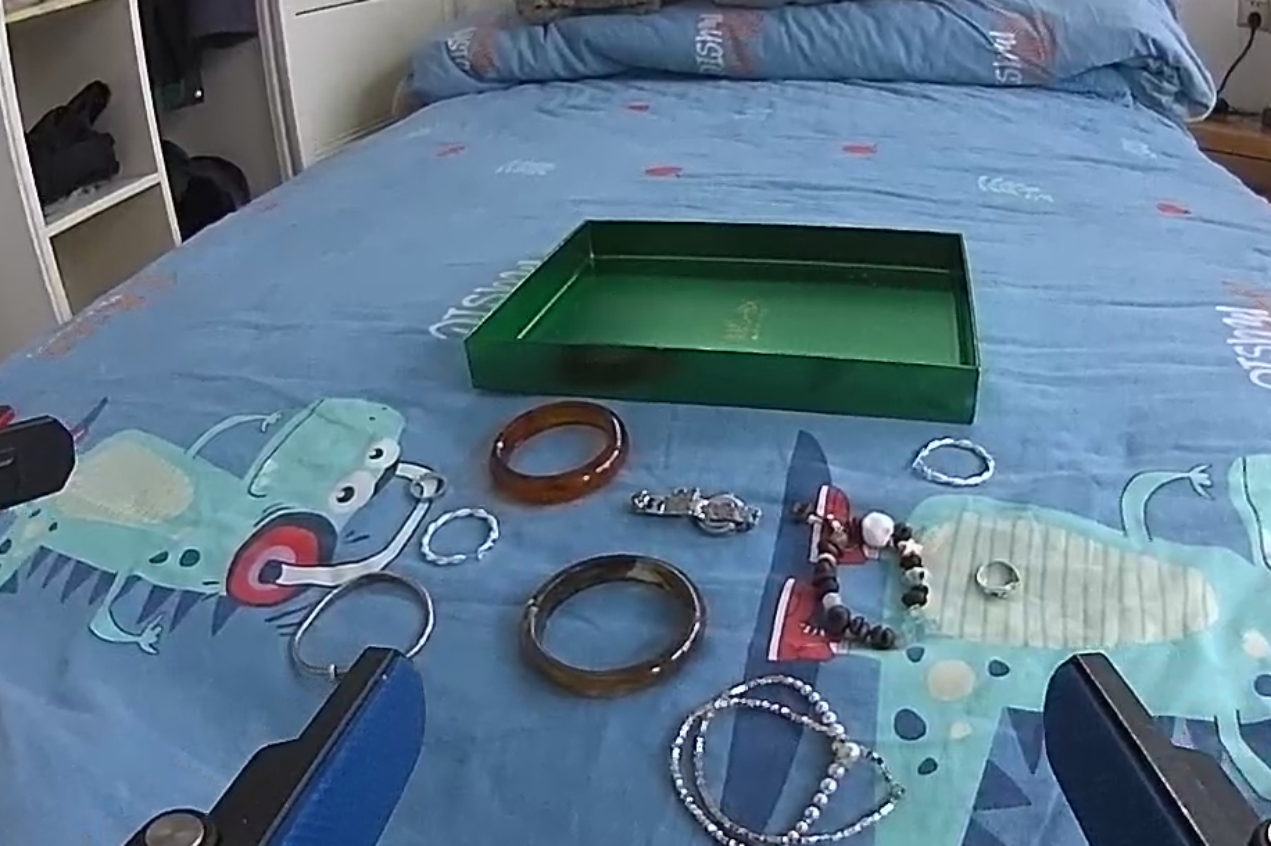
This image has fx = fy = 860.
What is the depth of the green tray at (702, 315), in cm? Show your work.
Real size ≈ 31.4 cm
Edge pixels: (507, 298), (975, 329)
Size in the image = √((975 - 507)² + (329 - 298)²) = 469 px
Distance from the camera = focal length · real size / size in the image = 860 · 31.4 / 469 = 57.6 cm
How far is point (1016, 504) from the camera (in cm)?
39.7
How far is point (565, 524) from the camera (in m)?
0.41
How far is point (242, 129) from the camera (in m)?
1.59
